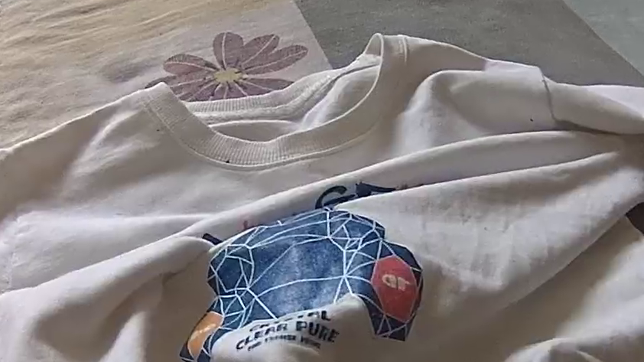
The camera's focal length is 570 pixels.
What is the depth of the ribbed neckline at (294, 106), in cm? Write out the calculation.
True span ≈ 13.7 cm
Edges: (171, 135), (402, 82)
Span in pixels = sqrt((402 - 171)^2 + (135 - 82)^2) = 237 px
Depth = focal length * true span / span in pixels = 570 * 13.7 / 237 = 32.9 cm
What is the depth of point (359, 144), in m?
0.315
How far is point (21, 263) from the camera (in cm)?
25.0
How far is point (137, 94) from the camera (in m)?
0.309
